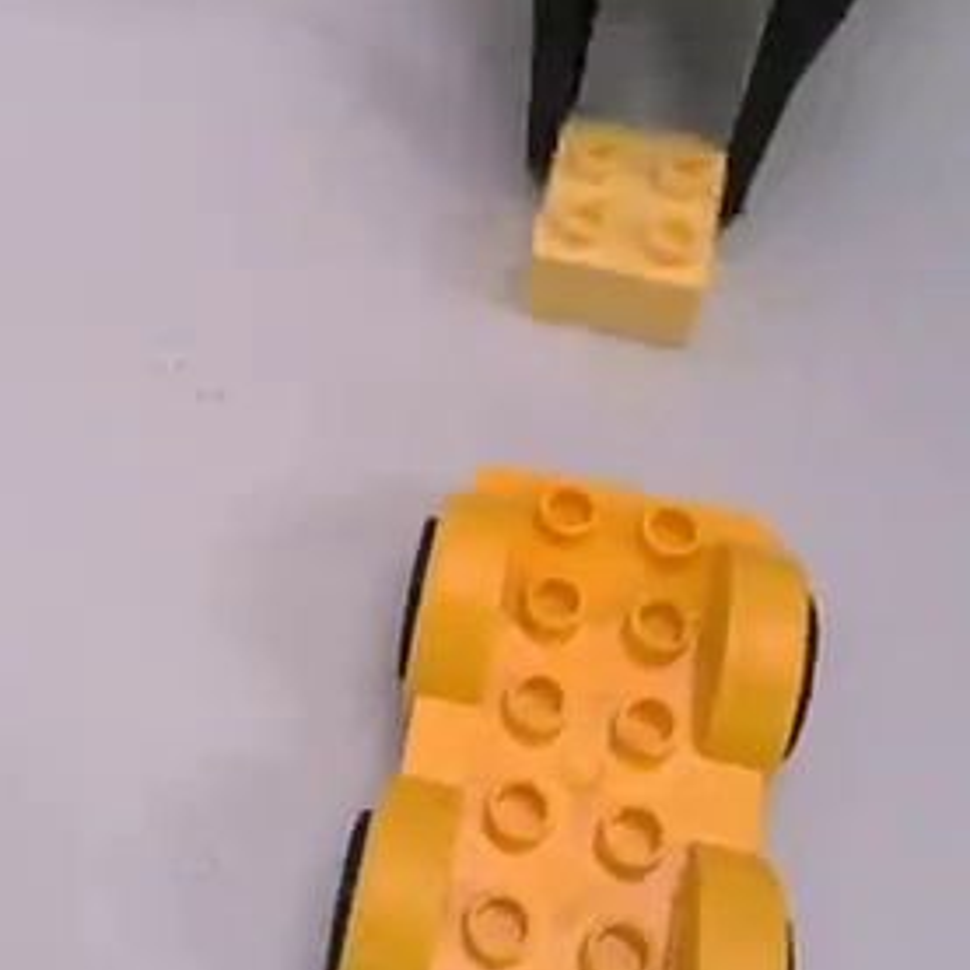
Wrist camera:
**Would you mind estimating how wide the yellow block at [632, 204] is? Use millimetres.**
32 mm

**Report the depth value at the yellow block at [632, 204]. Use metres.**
0.256 m

